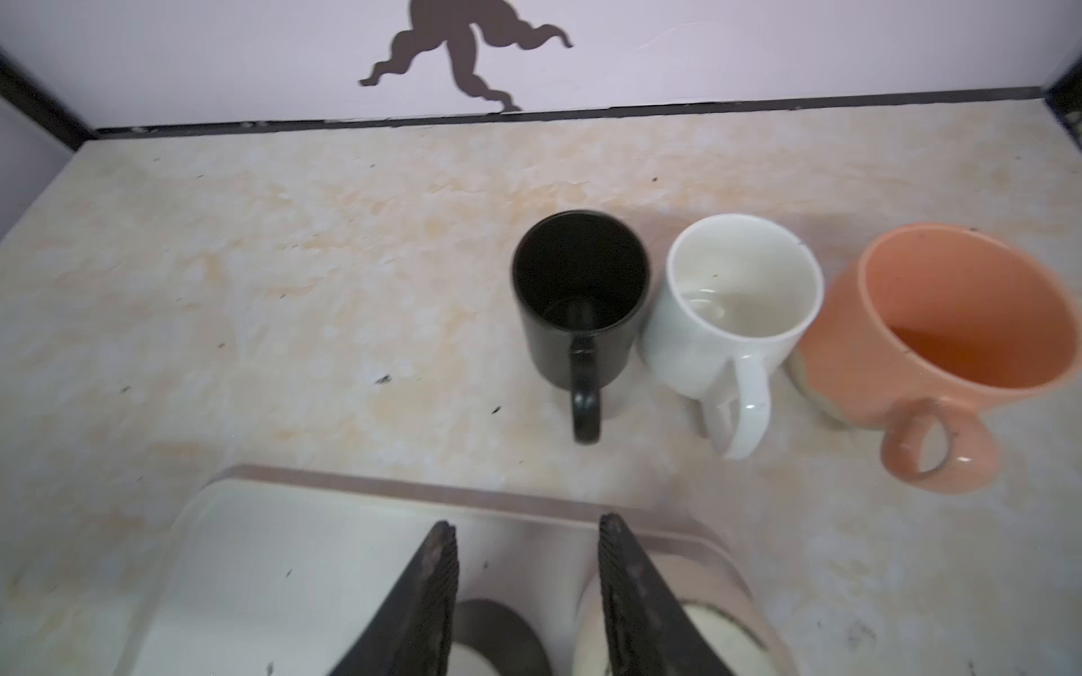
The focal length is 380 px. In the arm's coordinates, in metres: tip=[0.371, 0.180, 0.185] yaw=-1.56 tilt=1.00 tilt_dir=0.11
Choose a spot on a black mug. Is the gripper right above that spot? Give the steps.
Black mug: pixel (580, 268)
Where the gripper would land: (562, 548)
Gap right in the picture ≈ 0.025 m
Gap up in the picture ≈ 0.162 m
Picture right, in the arm's axes = (cos(yaw), sin(yaw)) = (cos(-1.56), sin(-1.56)) = (0.011, -1.000)
Picture up, in the arm's axes = (-sin(yaw), cos(yaw)) = (1.000, 0.011)
Move = gap right * picture right + gap up * picture up = 0.025 * (0.011, -1.000) + 0.162 * (1.000, 0.011) = (0.162, -0.023) m
New position = tip + move = (0.371, 0.180) + (0.162, -0.023) = (0.533, 0.157) m
Length of the move = sqrt(0.162^2 + (-0.023)^2) = 0.164 m
Lined up (within 0.02 m)? 0.164 >= 0.02, so no
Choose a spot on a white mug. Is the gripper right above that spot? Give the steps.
White mug: pixel (693, 355)
Where the gripper would land: (562, 548)
Gap right in the picture ≈ 0.086 m
Gap up in the picture ≈ 0.091 m
Picture right, in the arm's axes = (cos(yaw), sin(yaw)) = (cos(-1.56), sin(-1.56)) = (0.011, -1.000)
Picture up, in the arm's axes = (-sin(yaw), cos(yaw)) = (1.000, 0.011)
Move = gap right * picture right + gap up * picture up = 0.086 * (0.011, -1.000) + 0.091 * (1.000, 0.011) = (0.092, -0.085) m
New position = tip + move = (0.371, 0.180) + (0.092, -0.085) = (0.463, 0.095) m
Length of the move = sqrt(0.092^2 + (-0.085)^2) = 0.125 m
Lined up (within 0.02 m)? 0.125 >= 0.02, so no
